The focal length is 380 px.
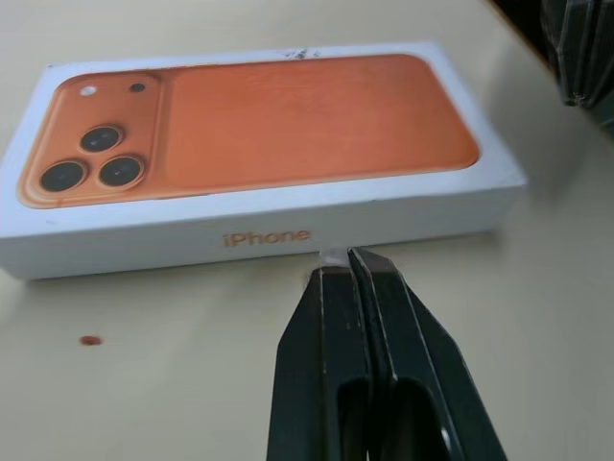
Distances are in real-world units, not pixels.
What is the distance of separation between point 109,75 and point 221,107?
0.052m

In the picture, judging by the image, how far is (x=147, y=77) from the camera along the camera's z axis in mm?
152

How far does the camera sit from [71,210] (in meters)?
0.114

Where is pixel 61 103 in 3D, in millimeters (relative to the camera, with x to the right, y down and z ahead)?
(-93, -49, 143)

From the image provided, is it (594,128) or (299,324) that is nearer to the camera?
(299,324)

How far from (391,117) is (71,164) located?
114 millimetres

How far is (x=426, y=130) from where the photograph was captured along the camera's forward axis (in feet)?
0.457

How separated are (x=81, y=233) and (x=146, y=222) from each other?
2.0 centimetres

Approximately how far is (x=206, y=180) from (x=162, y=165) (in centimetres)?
1.7

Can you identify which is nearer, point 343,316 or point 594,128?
point 343,316

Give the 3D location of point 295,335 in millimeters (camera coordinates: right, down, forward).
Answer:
(-2, 18, 66)

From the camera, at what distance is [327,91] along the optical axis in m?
0.150

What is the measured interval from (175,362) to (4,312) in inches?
2.53

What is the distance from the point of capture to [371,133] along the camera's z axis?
0.450ft

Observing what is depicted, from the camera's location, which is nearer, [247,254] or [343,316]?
[343,316]

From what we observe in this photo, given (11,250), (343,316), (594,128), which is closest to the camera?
(343,316)

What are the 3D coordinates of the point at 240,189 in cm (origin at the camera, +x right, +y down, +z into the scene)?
(-2.1, -1.4, 12.0)

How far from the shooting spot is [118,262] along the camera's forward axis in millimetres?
128

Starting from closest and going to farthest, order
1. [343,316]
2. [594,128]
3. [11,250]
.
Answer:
[343,316] → [11,250] → [594,128]

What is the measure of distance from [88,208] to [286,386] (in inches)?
3.59

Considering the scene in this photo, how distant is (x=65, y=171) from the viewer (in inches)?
4.84

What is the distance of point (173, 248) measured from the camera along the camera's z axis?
125 millimetres

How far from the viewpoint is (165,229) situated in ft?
0.382
